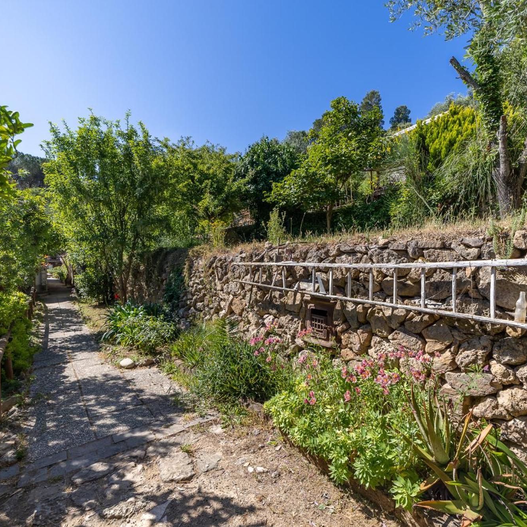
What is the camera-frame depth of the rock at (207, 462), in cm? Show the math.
Edges: (196, 458), (221, 458)
Real span across the line of sight ≈ 24.7 cm
Span in pixels = 221 - 196 = 25 px
Focal length ≈ 290 px
Distance from the camera = focal length * real span / span in pixels = 290 * 24.7 / 25 = 286.5 cm
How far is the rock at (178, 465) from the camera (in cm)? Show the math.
Edges: (158, 467), (193, 467)
Real span across the line of sight ≈ 32.7 cm
Span in pixels = 193 - 158 = 35 px
Distance from the camera = focal length * real span / span in pixels = 290 * 32.7 / 35 = 270.9 cm
